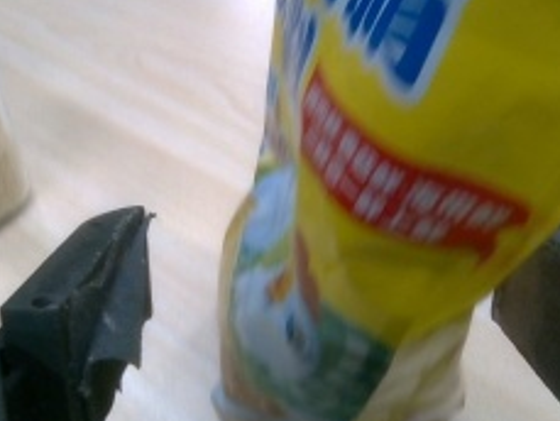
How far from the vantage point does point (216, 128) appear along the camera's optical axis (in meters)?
0.290

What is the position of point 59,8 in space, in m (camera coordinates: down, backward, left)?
(-0.162, -0.418, 0.176)

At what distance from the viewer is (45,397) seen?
66mm

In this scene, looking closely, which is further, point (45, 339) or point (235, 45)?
point (235, 45)

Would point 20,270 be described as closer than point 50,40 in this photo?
Yes

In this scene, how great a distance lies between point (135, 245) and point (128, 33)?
335 mm

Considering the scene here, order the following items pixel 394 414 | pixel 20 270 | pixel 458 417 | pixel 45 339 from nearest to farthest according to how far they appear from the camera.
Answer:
pixel 45 339
pixel 394 414
pixel 458 417
pixel 20 270

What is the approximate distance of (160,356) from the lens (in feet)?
0.604

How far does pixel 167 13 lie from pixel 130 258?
0.366 m

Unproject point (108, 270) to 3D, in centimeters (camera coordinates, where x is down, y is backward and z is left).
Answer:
(0.9, -8.0, 2.6)

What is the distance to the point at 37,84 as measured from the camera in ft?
1.081

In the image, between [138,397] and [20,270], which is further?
[20,270]

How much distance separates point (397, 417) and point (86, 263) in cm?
10.3

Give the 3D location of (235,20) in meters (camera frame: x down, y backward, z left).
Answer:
(-0.144, -0.402, 0.034)

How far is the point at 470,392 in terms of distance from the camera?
176 millimetres

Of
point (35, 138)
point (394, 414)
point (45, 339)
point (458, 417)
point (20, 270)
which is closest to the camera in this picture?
point (45, 339)

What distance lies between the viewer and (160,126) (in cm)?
29.4

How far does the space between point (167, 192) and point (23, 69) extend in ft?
0.564

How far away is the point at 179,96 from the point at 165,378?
0.187 metres

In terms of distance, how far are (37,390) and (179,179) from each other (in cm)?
19.5

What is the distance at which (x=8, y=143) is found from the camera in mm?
221

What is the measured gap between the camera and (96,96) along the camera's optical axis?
1.046ft

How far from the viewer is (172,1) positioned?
43.2cm
